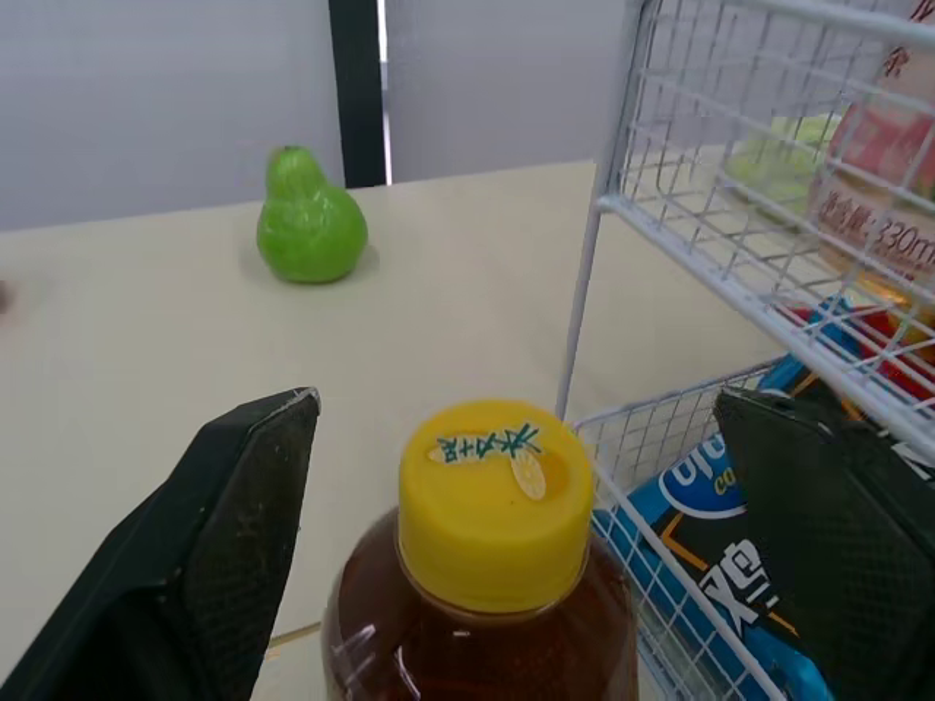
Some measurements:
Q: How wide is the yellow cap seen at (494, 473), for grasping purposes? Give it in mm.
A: 26 millimeters
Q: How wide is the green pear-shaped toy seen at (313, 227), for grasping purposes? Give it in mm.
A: 68 millimeters
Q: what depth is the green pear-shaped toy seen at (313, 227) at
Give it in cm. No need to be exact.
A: 37 centimeters
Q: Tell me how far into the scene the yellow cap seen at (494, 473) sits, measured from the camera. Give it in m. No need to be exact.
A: 0.08 meters
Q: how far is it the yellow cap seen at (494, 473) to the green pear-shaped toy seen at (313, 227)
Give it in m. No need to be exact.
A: 0.33 meters
